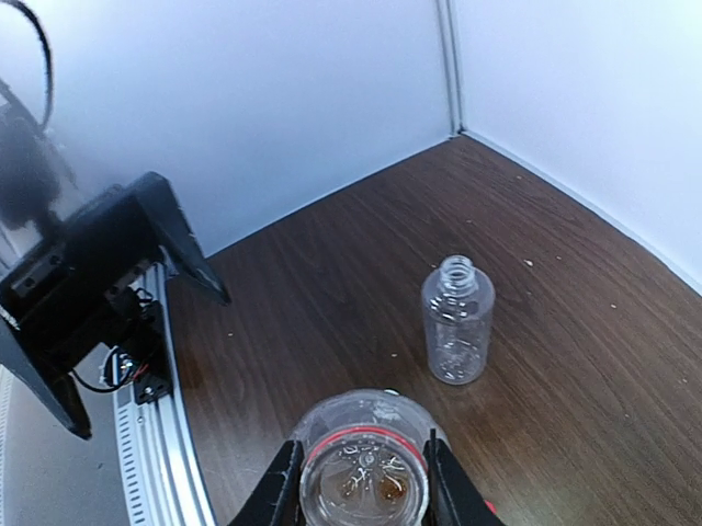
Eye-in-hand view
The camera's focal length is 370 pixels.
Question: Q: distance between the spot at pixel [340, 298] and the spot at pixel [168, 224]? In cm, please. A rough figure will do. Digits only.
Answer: 38

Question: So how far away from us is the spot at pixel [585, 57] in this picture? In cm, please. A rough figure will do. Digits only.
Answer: 43

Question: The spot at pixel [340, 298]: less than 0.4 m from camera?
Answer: No

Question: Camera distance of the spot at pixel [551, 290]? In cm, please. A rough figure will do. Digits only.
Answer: 46

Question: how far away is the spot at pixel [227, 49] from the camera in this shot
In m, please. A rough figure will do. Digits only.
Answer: 0.52

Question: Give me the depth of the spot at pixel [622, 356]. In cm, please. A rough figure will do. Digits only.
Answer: 37

